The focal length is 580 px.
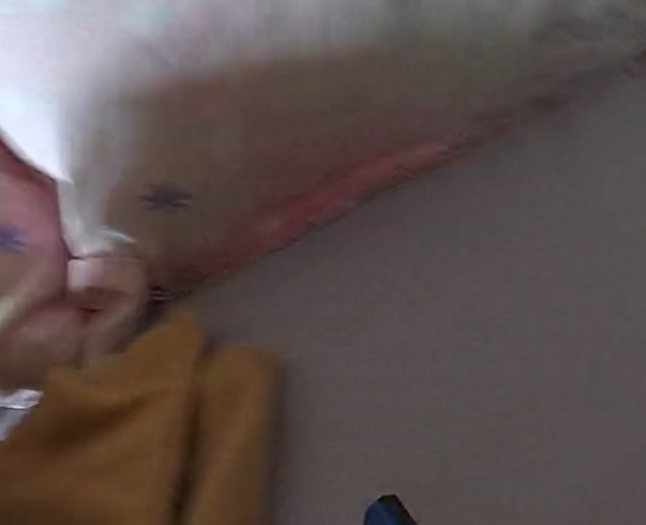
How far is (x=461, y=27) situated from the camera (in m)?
0.283

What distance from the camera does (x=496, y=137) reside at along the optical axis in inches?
13.58

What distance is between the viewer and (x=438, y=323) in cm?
26.1

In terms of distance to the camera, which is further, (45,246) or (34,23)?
(45,246)

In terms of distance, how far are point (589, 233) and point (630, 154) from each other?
2.63 inches

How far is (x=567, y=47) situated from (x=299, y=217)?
19.1cm

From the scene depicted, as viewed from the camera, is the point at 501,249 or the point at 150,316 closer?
the point at 501,249

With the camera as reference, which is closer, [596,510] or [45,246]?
[596,510]

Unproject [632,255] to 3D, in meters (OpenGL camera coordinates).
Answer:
(0.141, 0.009, -0.239)

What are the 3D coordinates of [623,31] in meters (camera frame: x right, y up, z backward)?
(0.185, 0.141, -0.296)

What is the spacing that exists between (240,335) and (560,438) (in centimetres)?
18.2

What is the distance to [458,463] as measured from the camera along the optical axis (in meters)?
0.206

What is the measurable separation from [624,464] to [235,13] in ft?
0.808

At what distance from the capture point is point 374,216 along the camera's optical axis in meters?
0.343

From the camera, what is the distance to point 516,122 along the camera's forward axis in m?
0.337

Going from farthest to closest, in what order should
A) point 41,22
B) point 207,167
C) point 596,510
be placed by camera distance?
1. point 207,167
2. point 41,22
3. point 596,510

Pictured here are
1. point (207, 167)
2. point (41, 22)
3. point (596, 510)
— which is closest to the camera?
point (596, 510)

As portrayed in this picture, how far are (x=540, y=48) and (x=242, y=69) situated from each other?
0.165 m

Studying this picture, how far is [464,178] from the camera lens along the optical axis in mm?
331

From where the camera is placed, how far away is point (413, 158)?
340 mm

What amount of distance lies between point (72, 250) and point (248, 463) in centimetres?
19.2

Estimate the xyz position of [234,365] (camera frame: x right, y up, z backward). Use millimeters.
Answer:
(-42, -49, -274)

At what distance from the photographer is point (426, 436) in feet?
0.725
